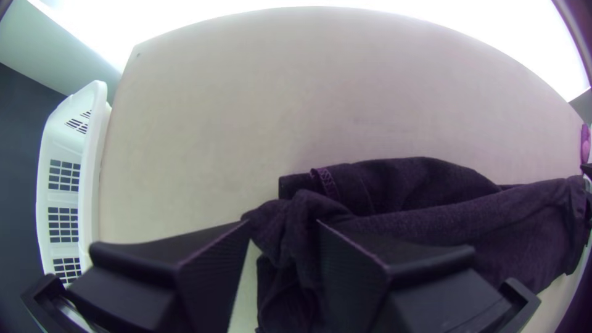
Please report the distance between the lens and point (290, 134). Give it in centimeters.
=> 16.0 cm
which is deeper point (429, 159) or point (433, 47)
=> point (433, 47)
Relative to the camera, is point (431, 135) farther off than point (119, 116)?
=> no
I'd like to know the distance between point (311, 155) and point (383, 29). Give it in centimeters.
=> 15.4 cm
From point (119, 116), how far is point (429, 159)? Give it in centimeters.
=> 31.9 cm
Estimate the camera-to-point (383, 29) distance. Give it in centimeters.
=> 16.1 cm
